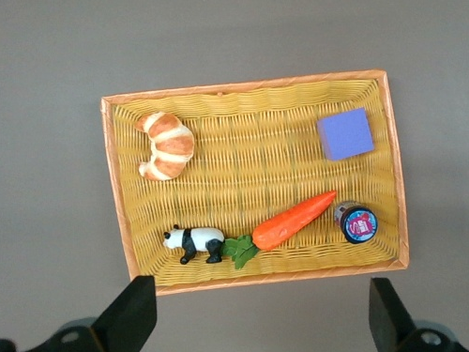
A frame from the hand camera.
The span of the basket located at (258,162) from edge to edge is 11.0 in.
